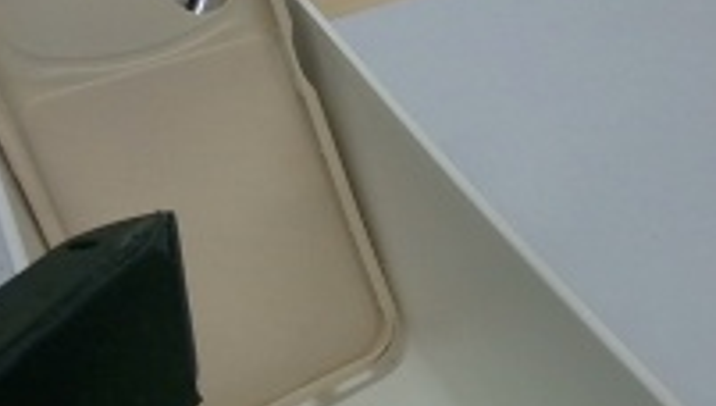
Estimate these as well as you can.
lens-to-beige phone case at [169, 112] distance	23.5 centimeters
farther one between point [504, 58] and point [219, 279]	point [504, 58]
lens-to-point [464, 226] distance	18.6 centimeters
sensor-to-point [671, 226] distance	29.1 centimeters
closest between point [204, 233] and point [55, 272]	point [55, 272]
